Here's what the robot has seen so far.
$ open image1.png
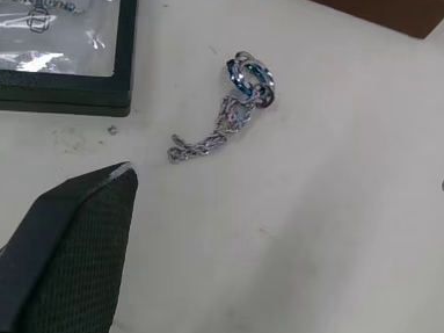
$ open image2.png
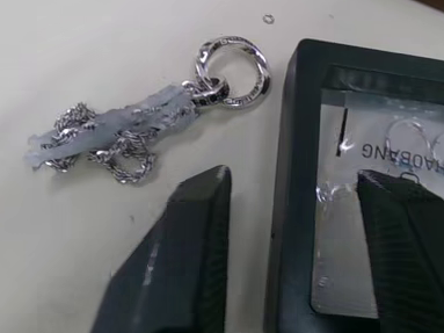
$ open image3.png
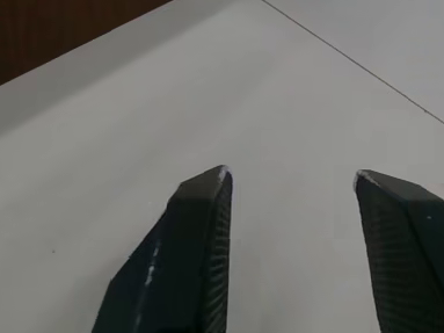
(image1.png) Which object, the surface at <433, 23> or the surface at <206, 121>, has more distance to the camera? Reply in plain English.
The surface at <433, 23> is the farther one.
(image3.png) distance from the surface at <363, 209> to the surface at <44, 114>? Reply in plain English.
Just about 13.5 cm.
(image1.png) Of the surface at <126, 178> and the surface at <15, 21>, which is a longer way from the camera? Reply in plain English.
I think the surface at <15, 21>.
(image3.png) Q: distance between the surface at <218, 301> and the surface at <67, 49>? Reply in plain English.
Straight line: 16.2 cm.
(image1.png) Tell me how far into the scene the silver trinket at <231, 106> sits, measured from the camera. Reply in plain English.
I'd say 18.5 cm.
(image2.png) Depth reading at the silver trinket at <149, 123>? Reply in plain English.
11.5 cm.
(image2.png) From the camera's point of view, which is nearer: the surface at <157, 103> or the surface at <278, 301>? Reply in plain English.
The surface at <278, 301> is nearer the lens.
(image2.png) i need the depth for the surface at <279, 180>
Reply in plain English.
The depth is 10.9 cm.
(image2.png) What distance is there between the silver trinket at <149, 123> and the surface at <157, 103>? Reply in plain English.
Straight line: 0.5 cm.
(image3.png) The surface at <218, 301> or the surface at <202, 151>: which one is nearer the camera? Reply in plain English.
The surface at <218, 301> is in front.
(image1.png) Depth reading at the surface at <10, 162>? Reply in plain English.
It's roughly 16.6 cm from the lens.
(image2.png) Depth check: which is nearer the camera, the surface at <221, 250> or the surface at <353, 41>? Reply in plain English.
Going with the surface at <221, 250>.
